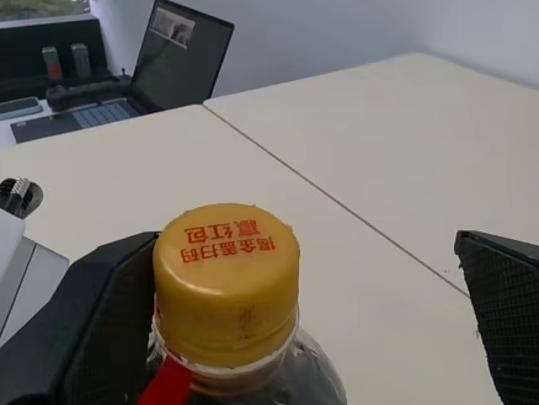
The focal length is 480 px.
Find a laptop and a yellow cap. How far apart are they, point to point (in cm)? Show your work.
Laptop: at (186, 41), depth ≈ 87.6 cm
Yellow cap: at (227, 259), depth ≈ 8.5 cm
Offset across the image ≈ 32.7 cm
Depth offset = 87.6 - 8.5 = 79.1 cm
Total distance = √(offset across the image² + depth offset²) = √(32.7² + 79.1²) = 85.6 cm
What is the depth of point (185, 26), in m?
0.882
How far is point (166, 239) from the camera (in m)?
0.090
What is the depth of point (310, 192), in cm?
42.2
